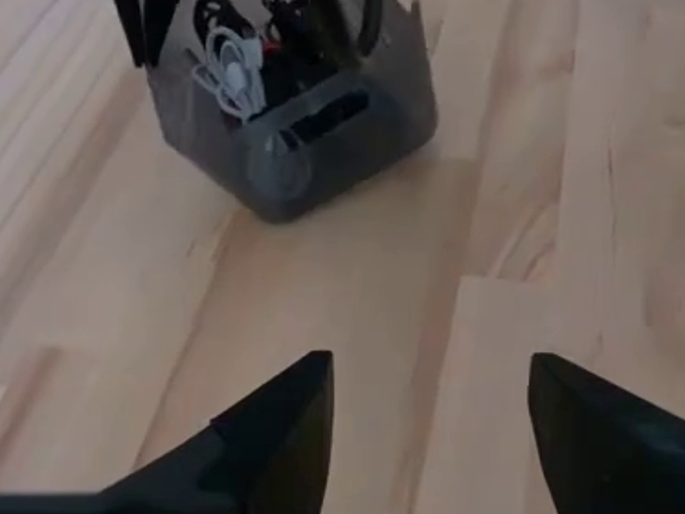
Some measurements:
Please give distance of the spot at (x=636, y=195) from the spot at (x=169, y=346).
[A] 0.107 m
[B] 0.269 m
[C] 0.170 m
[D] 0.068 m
[B]
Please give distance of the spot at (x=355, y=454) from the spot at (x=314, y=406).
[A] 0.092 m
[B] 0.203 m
[B]
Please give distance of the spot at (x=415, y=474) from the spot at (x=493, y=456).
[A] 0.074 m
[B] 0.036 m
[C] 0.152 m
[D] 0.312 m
[B]
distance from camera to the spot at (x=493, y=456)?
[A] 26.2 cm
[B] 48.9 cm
[A]
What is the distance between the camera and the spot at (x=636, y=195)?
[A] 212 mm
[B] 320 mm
[B]
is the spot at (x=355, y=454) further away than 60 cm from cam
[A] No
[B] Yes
[A]
